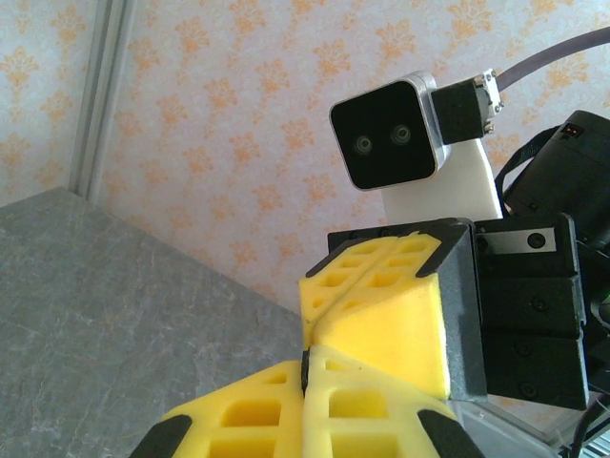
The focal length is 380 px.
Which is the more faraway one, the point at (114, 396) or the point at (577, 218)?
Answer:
The point at (114, 396).
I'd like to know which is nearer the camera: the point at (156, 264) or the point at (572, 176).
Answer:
The point at (572, 176).
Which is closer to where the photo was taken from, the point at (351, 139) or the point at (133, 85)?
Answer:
The point at (351, 139).
